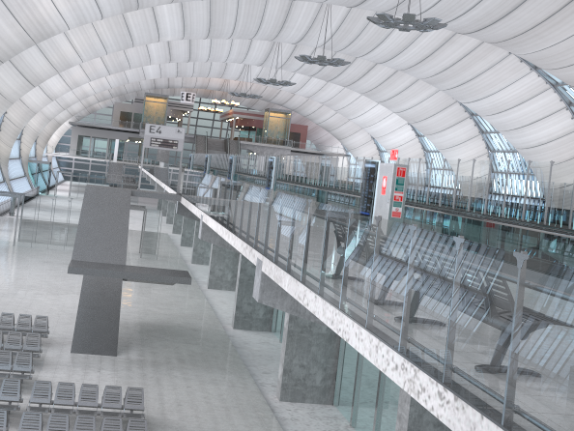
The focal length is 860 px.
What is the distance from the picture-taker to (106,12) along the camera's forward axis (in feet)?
155

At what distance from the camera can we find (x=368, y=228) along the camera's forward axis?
8360 mm

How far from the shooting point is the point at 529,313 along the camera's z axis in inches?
201

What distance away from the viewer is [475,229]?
56.9ft

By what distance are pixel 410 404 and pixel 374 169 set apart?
282 inches

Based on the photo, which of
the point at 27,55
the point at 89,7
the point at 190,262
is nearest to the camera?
the point at 89,7

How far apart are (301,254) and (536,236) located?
557 cm

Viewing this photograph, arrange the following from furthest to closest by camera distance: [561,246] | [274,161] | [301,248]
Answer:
[274,161], [561,246], [301,248]

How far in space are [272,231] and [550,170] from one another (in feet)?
23.6

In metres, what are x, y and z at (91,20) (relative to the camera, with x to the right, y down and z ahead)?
(-11.24, -11.17, 48.24)

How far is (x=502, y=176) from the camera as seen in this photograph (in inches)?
783

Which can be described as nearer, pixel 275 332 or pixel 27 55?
pixel 275 332

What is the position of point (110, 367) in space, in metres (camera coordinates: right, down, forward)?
(-5.22, 4.48, 25.48)

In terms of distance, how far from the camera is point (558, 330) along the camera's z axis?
15.7ft

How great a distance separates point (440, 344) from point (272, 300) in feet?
25.4

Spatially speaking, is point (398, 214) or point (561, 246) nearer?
point (561, 246)

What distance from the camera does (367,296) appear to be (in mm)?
8180

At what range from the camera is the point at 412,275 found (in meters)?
7.06

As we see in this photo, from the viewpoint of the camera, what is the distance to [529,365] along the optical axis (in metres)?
5.05

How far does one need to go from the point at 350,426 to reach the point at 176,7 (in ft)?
147

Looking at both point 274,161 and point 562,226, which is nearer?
point 562,226

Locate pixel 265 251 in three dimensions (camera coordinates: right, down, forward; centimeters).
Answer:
(-35, 57, 1368)

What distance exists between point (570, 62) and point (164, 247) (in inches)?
1158
